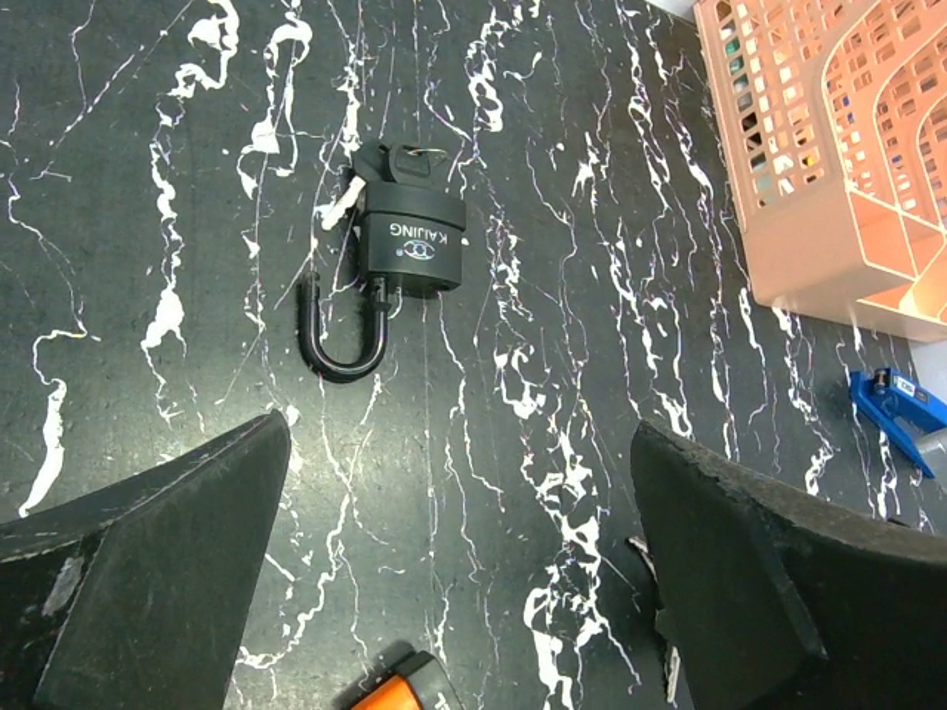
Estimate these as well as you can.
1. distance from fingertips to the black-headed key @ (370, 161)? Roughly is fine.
21 cm
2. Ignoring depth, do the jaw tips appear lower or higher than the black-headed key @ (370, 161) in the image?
Lower
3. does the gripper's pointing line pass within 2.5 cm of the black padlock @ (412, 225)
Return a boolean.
False
